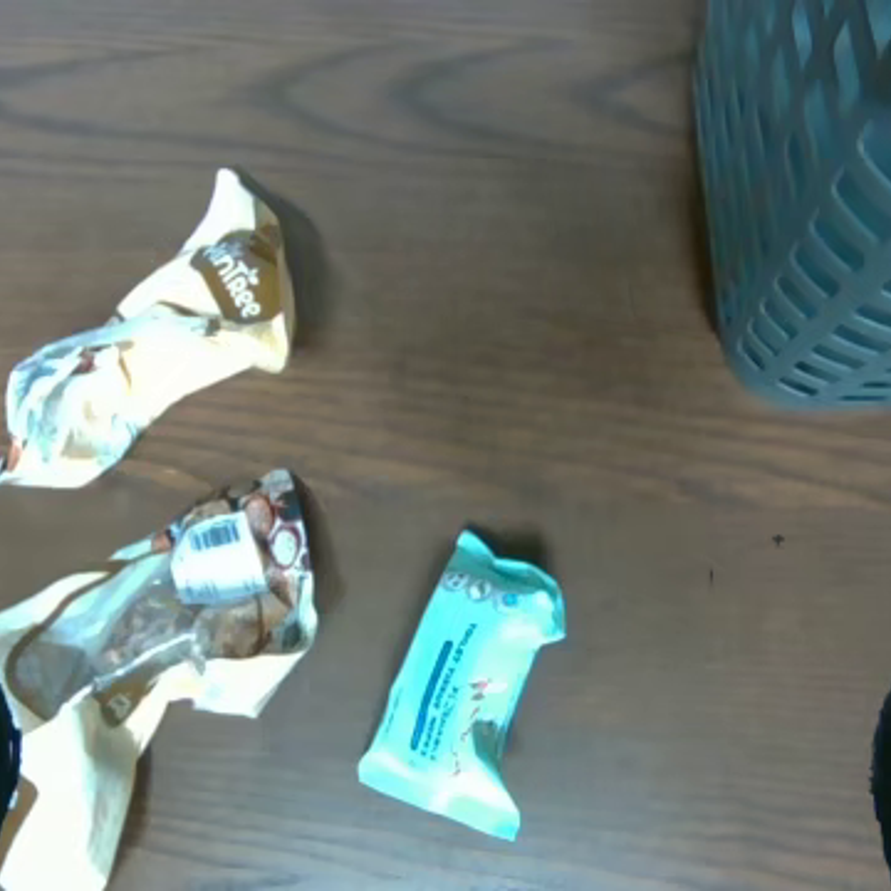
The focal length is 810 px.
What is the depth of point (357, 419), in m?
0.430
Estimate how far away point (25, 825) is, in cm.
34.2
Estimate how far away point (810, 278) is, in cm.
28.9
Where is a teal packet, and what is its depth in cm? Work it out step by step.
Location: (496, 607)
Edge pixels: (433, 809), (536, 571)
Span in pixels = √((536 - 433)² + (809 - 571)²) = 259 px
Actual span ≈ 11.1 cm
Depth = focal length × actual span / span in pixels = 810 × 11.1 / 259 = 34.7 cm
